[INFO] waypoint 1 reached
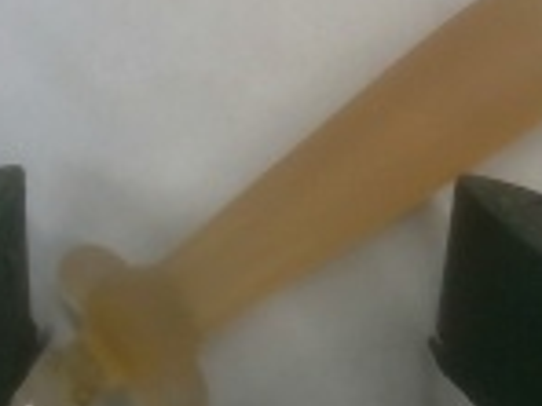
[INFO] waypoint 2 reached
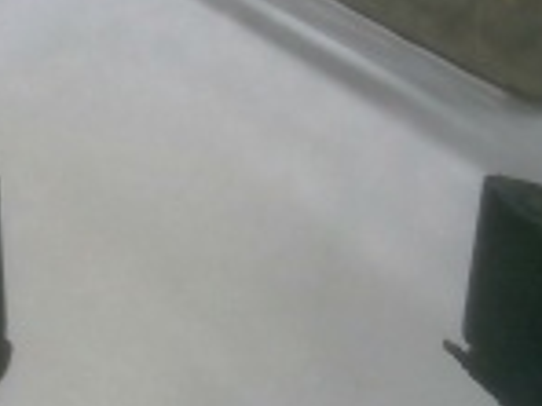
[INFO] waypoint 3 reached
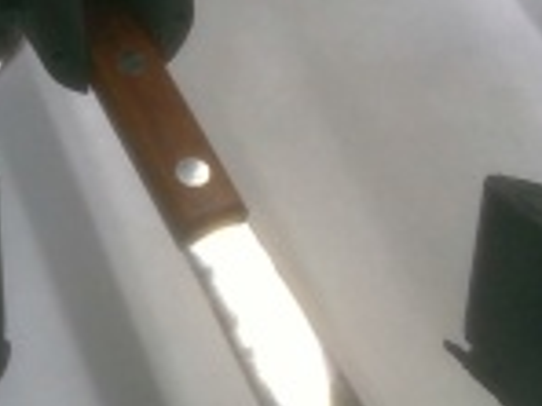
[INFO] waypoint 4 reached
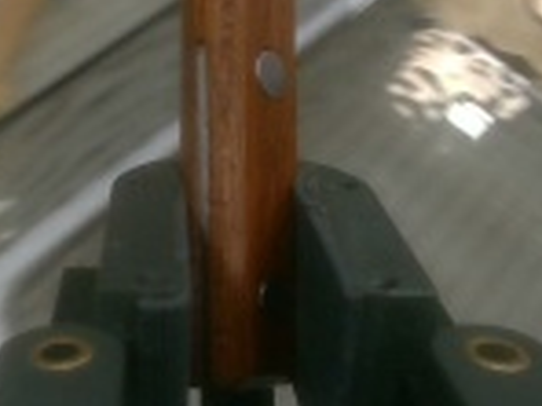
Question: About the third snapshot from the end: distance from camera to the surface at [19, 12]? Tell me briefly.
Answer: Depth: 26.4 cm.

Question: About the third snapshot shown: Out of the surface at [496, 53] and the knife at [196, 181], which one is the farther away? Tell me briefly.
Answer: Probably the surface at [496, 53].

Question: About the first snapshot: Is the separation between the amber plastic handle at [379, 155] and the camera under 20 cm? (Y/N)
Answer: Y

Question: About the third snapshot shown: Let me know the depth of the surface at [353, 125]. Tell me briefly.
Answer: I'd say 21.8 cm.

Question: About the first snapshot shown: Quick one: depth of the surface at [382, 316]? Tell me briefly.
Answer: Close to 11.3 cm.

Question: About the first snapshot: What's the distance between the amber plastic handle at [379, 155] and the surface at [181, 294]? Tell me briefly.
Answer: My estimate is 3.3 cm.

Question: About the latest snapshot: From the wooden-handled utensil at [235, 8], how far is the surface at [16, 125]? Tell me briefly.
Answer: I get 20.5 cm.

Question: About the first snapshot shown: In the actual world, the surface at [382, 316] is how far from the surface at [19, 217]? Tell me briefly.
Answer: Looks like 5.1 cm.

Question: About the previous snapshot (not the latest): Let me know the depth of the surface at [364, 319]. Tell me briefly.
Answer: Somewhere near 19.3 cm.

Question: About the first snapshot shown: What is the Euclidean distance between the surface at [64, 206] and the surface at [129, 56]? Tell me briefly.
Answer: Looks like 2.3 cm.

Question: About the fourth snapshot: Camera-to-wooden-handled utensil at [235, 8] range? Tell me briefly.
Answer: Its depth is about 9.4 cm.

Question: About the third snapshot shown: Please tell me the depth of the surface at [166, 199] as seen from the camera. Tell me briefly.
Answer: Approximately 13.6 cm.

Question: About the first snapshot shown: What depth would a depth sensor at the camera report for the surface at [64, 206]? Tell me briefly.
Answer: Somewhere near 10.9 cm.

